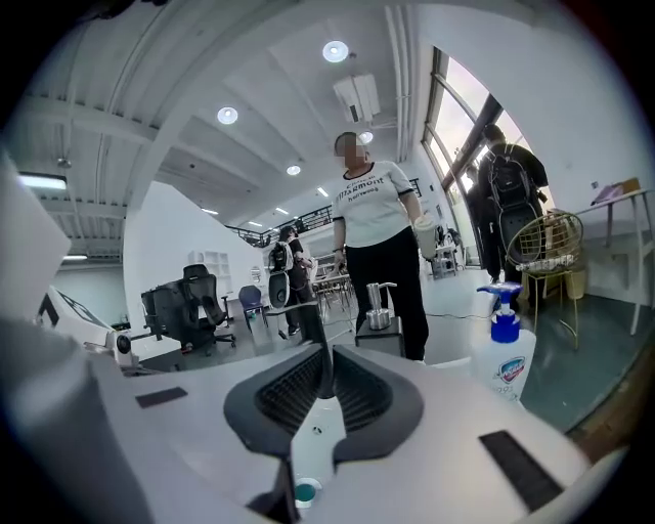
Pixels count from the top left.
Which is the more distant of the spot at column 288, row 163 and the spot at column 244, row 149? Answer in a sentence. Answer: That would be the spot at column 288, row 163.
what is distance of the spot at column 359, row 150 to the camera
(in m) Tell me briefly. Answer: Close to 0.8 meters.
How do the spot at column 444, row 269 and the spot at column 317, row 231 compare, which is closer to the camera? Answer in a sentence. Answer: The spot at column 444, row 269 is closest.
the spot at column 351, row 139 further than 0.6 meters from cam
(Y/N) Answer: Y
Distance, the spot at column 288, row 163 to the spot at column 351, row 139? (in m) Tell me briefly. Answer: About 6.6 meters, straight-line.
